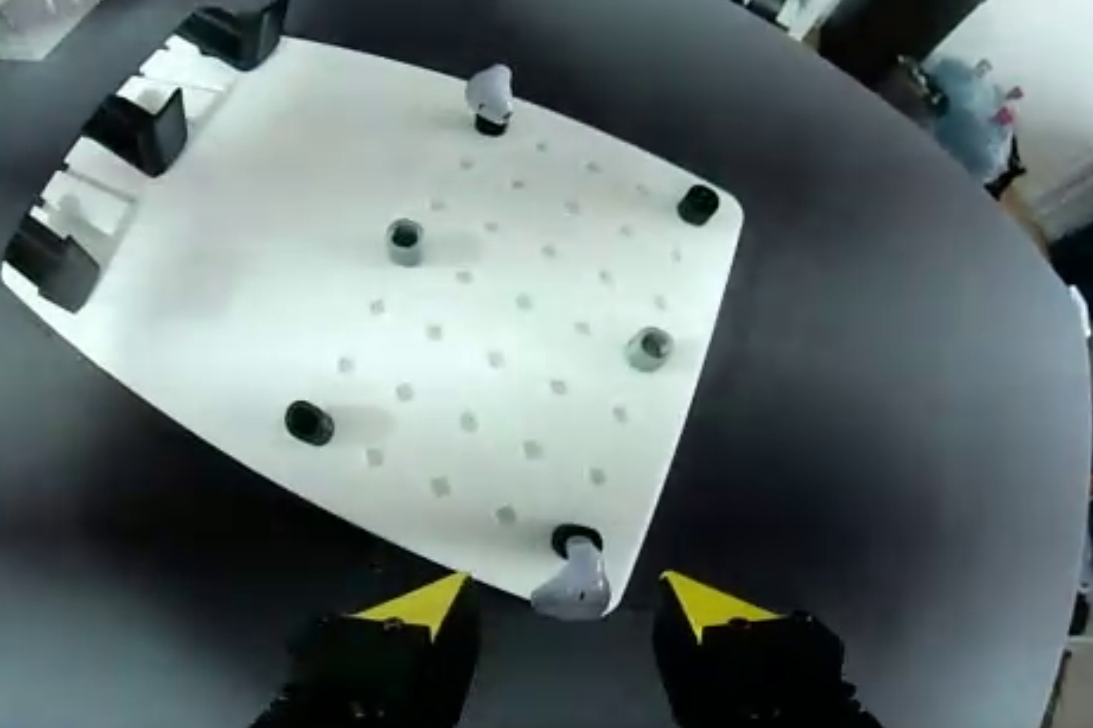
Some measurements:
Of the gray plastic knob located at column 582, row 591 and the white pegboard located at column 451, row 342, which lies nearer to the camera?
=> the gray plastic knob
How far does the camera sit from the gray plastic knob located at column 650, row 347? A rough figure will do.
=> 6 in
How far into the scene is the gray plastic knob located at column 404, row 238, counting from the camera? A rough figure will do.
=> 5 in
